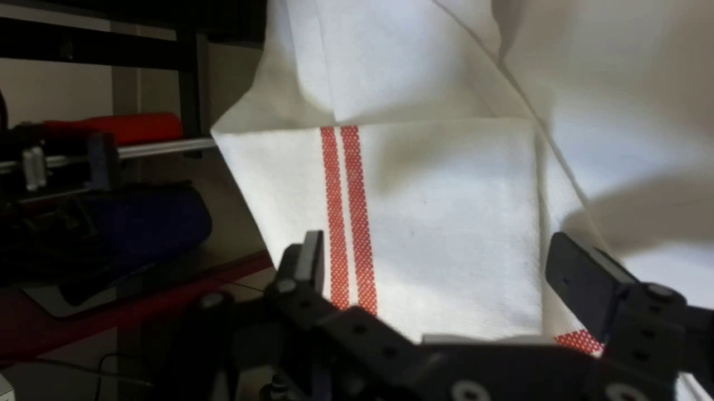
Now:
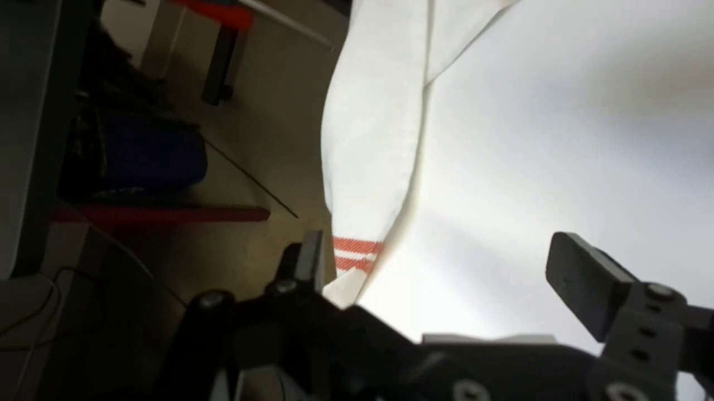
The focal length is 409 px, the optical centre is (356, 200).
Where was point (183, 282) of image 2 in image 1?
hidden
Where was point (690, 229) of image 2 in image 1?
out of view
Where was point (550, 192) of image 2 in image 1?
hidden
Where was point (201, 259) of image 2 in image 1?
hidden
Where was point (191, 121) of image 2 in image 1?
[180, 177]
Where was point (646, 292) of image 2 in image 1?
on the gripper
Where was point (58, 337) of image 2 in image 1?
out of view
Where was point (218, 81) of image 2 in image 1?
[194, 131]
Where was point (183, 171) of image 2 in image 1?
[188, 232]
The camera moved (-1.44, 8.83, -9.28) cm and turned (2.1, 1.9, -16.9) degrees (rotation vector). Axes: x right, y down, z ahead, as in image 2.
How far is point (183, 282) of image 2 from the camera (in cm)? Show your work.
Match in image 1: hidden, so can't triangulate
Depth ≈ 169.1 cm
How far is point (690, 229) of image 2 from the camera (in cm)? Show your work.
Match in image 1: out of view, so can't triangulate
Depth ≈ 20.5 cm
